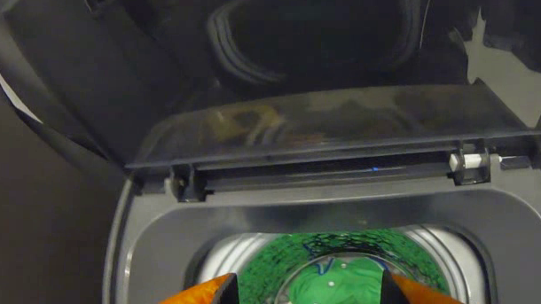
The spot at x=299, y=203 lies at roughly 8.9 inches from the camera.
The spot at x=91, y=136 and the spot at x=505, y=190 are 13.8 inches apart.
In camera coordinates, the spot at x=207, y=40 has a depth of 5.8 inches.
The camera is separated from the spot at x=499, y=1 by 3.6 inches.
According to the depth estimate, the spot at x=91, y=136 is 9.2 inches from the camera.
